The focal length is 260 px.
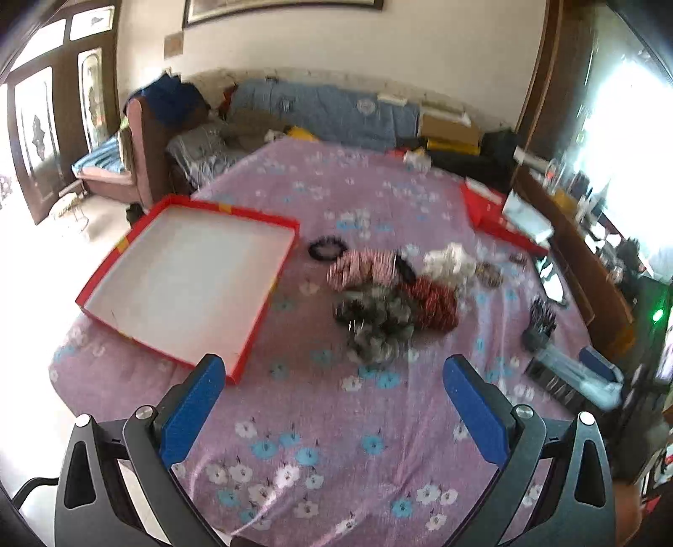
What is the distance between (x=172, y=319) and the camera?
0.269 m

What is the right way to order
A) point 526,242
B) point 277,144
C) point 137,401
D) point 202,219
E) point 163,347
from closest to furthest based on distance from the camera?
point 137,401
point 163,347
point 202,219
point 526,242
point 277,144

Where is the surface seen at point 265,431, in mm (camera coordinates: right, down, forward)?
(-67, 144, 212)

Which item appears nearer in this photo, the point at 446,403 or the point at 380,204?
the point at 446,403

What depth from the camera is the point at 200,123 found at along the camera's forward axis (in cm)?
153.6

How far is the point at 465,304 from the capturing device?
0.366 metres

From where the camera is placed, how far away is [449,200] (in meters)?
0.614

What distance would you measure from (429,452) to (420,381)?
8.6 cm

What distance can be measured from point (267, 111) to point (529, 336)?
2.000 meters

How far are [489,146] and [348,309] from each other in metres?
1.699

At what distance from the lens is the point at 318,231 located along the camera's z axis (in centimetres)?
43.5

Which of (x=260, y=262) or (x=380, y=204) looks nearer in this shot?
(x=260, y=262)

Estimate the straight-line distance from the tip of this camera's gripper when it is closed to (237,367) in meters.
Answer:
0.148

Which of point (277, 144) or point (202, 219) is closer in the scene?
point (202, 219)

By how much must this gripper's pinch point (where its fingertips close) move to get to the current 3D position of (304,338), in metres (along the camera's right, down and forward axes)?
(-0.035, 0.032, 0.164)

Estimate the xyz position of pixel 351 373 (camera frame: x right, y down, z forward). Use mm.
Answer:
(18, 101, 272)

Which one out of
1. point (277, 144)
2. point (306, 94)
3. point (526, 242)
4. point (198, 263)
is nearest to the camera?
point (198, 263)

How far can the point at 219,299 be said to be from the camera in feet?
0.994

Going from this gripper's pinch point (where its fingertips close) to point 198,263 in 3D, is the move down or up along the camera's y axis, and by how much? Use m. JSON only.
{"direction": "up", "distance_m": 0.061}

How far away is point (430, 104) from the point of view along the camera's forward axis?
4.737ft

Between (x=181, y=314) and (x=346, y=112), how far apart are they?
1684mm

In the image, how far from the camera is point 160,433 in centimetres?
5.4

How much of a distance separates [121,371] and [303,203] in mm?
423

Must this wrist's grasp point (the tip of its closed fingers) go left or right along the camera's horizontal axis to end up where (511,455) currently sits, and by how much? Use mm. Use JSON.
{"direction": "right", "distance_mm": 48}

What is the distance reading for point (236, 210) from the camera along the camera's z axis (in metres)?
0.400

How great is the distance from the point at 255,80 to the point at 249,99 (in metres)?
0.229

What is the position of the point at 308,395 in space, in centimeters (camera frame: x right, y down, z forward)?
(-2.7, 11.7, 24.8)
